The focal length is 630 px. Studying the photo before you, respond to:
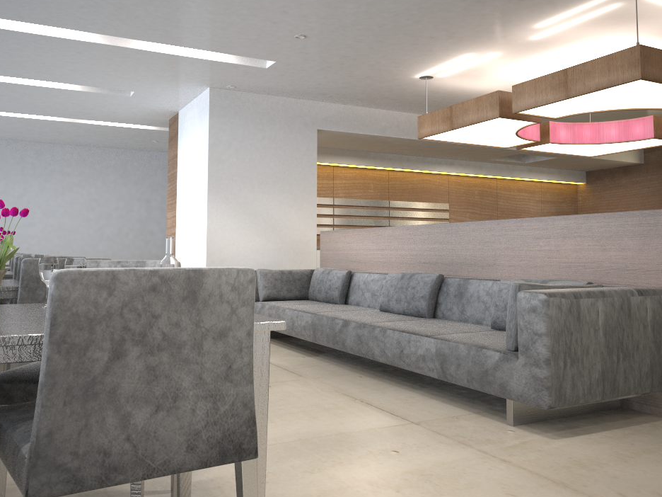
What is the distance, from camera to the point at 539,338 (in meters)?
2.71

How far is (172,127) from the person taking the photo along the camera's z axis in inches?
308

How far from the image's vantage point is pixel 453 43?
16.4 feet

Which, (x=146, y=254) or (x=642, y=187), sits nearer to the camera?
(x=642, y=187)

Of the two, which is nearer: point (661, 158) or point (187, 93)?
point (187, 93)

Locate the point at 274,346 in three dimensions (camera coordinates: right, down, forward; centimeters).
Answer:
(-48, 82, 535)

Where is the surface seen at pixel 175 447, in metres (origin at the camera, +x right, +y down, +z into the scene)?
(-0.29, 0.37, 1.18)

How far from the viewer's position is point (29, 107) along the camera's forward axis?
24.1 ft

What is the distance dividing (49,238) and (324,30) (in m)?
6.92

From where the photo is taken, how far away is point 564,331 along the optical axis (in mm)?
2721

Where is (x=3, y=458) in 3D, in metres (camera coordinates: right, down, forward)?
(-0.63, 0.40, 1.23)

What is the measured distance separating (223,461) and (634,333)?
2.34 metres

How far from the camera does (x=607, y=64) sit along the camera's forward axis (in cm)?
411

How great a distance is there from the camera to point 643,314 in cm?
296

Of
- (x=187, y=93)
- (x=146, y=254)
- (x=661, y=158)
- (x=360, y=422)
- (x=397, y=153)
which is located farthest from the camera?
(x=146, y=254)

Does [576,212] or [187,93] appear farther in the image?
[576,212]

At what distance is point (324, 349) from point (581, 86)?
2.80 meters

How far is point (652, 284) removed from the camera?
313cm

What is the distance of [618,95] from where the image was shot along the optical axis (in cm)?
437

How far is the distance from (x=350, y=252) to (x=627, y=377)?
10.6 ft

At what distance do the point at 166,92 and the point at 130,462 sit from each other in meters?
6.02

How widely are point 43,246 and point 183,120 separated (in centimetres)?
400

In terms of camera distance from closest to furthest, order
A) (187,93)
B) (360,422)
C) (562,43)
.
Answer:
(360,422)
(562,43)
(187,93)
